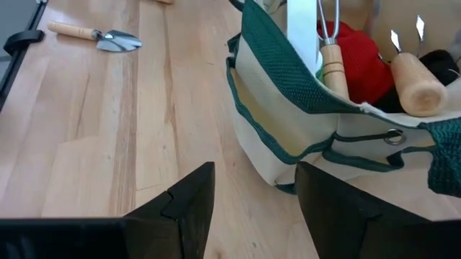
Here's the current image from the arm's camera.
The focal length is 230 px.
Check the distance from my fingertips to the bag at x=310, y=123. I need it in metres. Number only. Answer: 0.041
